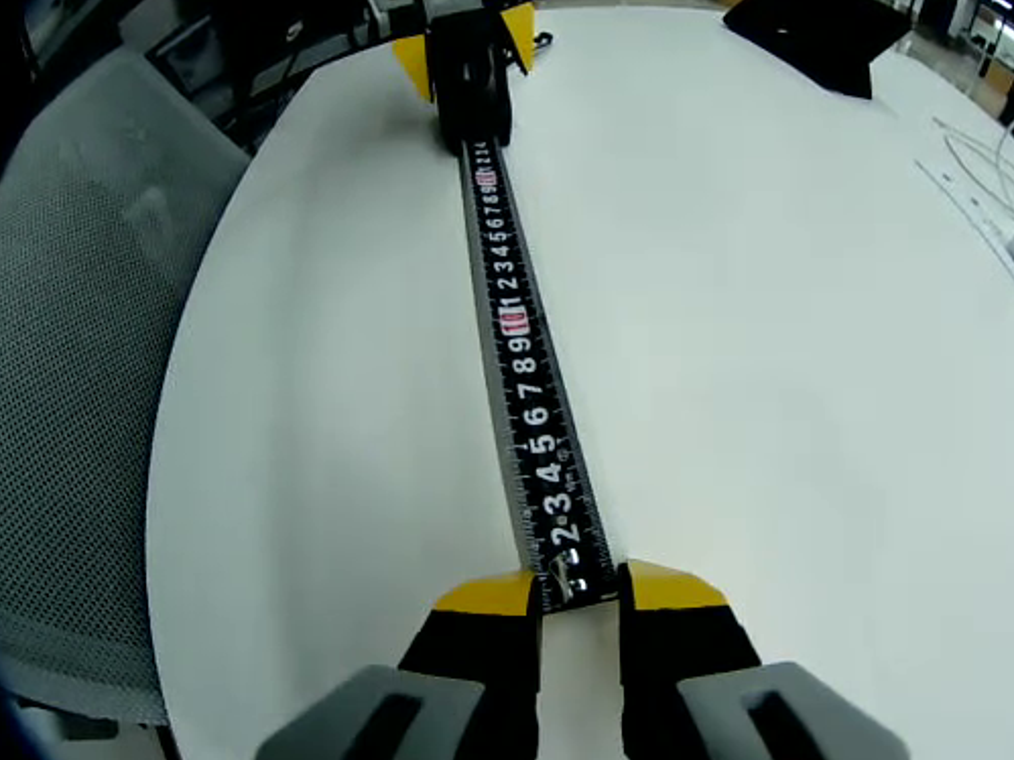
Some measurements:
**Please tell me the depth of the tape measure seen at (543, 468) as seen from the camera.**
13.2 centimetres

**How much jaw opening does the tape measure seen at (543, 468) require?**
2.5 centimetres

